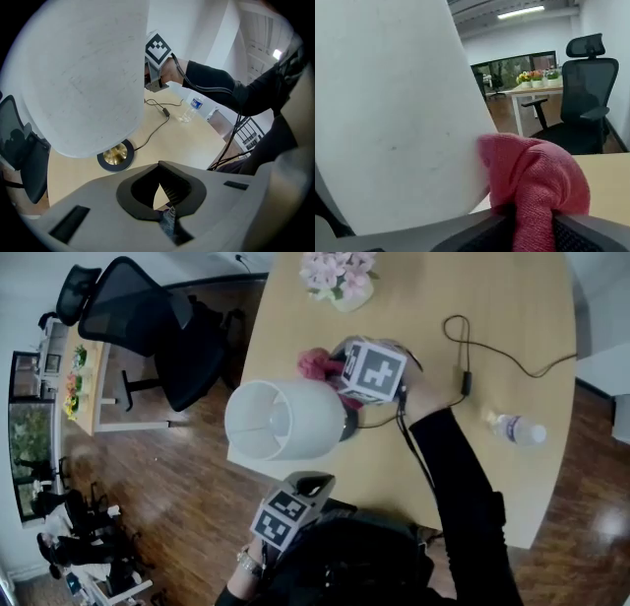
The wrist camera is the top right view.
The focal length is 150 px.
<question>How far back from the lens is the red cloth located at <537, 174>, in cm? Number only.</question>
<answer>8.9</answer>
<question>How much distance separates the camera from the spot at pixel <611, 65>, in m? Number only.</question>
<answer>0.729</answer>
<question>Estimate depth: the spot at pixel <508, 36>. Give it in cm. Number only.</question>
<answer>463.3</answer>
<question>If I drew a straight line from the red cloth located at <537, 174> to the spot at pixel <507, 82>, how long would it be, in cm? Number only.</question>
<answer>560.7</answer>
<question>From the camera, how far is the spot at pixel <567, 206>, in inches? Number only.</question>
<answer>3.3</answer>
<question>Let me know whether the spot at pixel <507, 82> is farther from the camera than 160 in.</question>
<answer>yes</answer>
